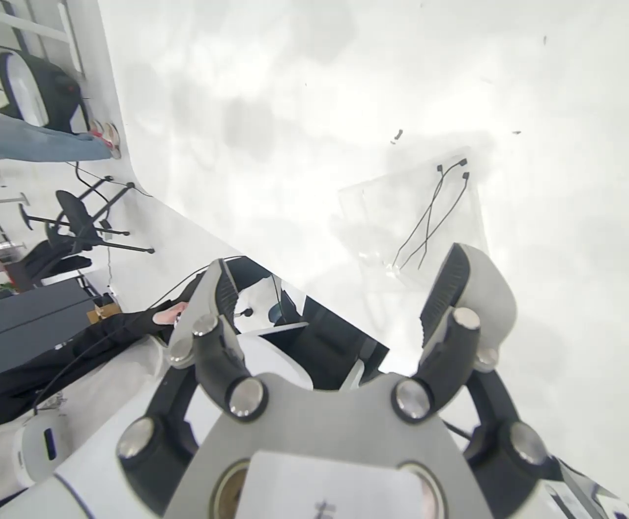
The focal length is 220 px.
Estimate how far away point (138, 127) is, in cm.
36.0
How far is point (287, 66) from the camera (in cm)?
20.6
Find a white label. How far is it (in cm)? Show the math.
Pixel: (282, 485)
Edges: (244, 485), (421, 485)
Size in pixels = 421 − 244 = 177 px
Actual size ≈ 3.8 cm
Depth = focal length × actual size / size in pixels = 220 × 3.8 / 177 = 4.7 cm
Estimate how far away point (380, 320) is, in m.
0.25
